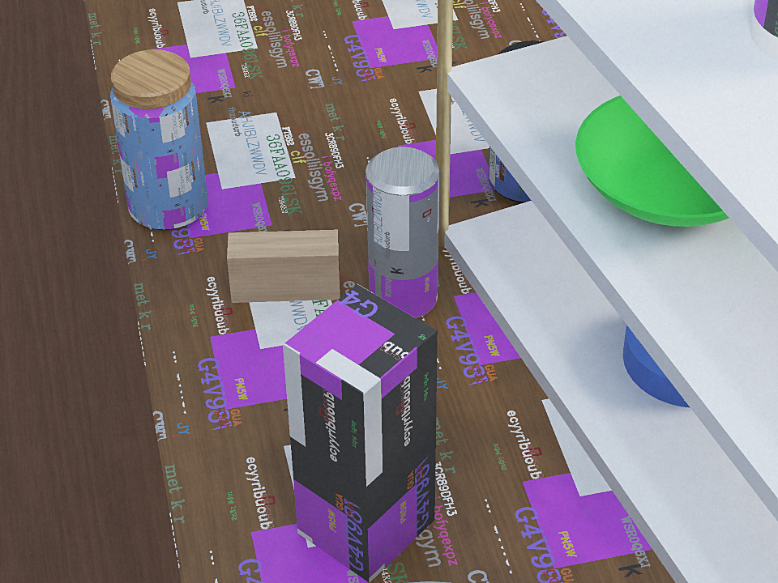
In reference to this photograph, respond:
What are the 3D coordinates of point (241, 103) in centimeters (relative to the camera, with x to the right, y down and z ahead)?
(-13.1, -16.7, 146.2)

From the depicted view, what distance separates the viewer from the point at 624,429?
1.160 metres

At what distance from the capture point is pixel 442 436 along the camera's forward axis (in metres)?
1.179

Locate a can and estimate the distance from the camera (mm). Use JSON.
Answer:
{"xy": [403, 228], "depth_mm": 1193}

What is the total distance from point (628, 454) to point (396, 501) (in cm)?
18.2

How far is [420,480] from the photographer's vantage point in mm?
1075

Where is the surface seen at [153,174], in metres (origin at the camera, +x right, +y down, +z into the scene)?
(-0.185, -0.092, 1.293)

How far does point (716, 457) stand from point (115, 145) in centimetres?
59.2

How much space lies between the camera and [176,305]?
1.278m

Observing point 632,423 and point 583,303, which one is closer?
point 632,423

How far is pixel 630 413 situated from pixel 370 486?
0.239 metres

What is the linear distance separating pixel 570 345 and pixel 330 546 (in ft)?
0.821

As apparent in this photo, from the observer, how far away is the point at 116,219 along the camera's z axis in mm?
2473

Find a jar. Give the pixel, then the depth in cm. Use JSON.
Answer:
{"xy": [159, 139], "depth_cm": 126.9}

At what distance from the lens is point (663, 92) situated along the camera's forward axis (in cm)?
92.9

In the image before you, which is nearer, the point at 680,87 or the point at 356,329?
the point at 680,87

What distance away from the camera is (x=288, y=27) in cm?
154.6

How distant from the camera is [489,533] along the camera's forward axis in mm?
1116

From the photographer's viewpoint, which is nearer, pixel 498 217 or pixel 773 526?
pixel 773 526
